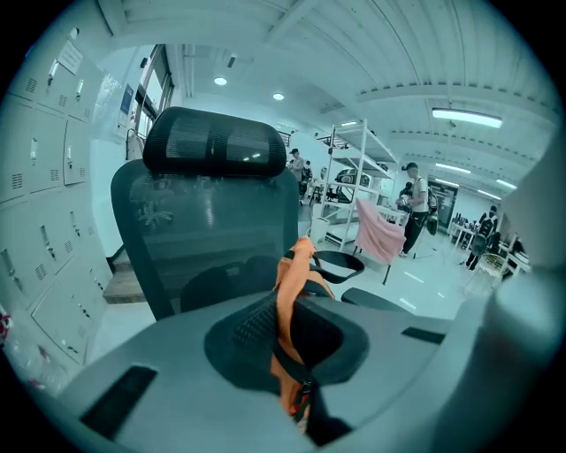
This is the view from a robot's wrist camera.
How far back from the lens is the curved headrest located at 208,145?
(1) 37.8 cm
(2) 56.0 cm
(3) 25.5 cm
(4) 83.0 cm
3

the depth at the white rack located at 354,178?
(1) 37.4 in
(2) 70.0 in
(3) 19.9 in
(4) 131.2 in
2

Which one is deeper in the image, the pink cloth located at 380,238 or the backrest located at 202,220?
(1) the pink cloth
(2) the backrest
1

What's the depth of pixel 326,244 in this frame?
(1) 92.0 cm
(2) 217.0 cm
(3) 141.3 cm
2

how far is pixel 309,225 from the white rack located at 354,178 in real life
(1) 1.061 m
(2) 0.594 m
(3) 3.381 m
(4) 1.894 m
1

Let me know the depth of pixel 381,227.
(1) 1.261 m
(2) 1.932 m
1

